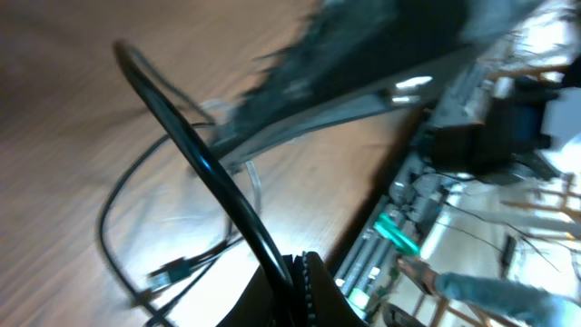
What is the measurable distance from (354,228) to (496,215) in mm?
1988

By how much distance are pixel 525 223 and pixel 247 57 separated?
207.6 cm

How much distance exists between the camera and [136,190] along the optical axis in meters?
0.25

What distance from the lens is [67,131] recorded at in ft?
0.74

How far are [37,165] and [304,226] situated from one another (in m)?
0.24

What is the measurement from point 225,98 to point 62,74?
12.8 cm

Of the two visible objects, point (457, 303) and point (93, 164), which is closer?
point (93, 164)

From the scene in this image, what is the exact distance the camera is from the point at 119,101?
0.24 meters

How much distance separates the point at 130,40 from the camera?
24.7cm

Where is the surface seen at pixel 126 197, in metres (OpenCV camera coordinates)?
(-0.139, 0.028, 0.244)

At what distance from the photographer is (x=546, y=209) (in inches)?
90.99

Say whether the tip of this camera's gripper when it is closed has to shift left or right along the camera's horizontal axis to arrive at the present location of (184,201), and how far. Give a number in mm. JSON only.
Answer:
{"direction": "left", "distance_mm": 97}

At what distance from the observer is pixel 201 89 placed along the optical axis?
0.28 m

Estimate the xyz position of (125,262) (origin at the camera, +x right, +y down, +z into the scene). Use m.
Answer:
(-0.139, 0.081, 0.243)

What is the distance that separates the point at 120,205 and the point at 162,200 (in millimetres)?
33

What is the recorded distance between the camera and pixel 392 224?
35.6 centimetres

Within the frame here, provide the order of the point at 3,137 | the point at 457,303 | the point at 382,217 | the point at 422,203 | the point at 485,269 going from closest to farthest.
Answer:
the point at 3,137
the point at 382,217
the point at 422,203
the point at 457,303
the point at 485,269

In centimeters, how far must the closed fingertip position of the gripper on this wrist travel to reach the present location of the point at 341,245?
27.8

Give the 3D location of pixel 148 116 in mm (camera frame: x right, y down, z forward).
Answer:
(-125, -41, 253)

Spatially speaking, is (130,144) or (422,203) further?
(422,203)

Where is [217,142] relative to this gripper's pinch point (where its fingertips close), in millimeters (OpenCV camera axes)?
(-19, -40, -15)

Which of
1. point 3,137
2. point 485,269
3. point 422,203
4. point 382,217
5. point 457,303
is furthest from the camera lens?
point 485,269

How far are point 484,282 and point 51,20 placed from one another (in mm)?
1428

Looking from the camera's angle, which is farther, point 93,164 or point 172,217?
point 172,217

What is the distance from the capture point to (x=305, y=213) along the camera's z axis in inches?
13.08

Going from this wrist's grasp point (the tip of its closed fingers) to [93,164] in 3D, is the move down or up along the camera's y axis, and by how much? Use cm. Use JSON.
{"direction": "up", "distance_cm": 3.3}

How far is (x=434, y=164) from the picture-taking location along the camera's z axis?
37.5cm
